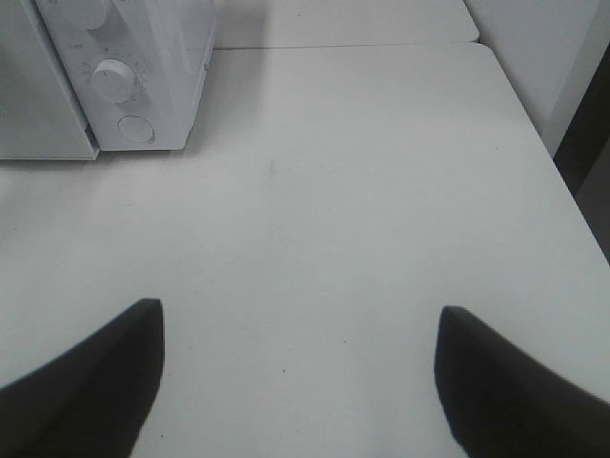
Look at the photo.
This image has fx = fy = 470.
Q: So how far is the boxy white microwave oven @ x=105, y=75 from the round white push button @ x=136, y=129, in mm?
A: 75
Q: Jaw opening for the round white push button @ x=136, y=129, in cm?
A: 3.5
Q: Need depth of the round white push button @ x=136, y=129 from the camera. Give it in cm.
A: 50.6
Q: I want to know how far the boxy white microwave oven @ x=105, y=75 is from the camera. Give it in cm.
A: 44.2
